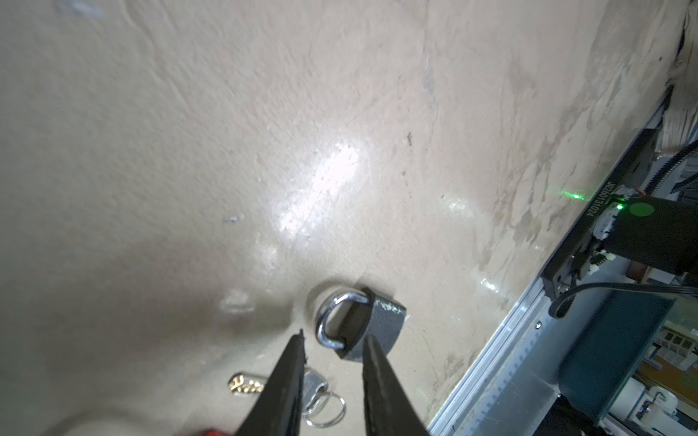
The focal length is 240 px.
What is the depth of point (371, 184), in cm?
10.1
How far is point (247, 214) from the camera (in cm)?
8.0
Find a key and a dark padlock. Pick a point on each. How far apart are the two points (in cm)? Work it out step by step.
Key: at (315, 384), depth ≈ 12.2 cm
Dark padlock: at (380, 324), depth ≈ 11.5 cm
Offset across the image ≈ 4.4 cm
Depth offset = 12.2 − 11.5 = 0.7 cm
Distance = √(offset across the image² + depth offset²) = √(4.4² + 0.7²) = 4.5 cm
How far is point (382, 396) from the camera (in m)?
0.069
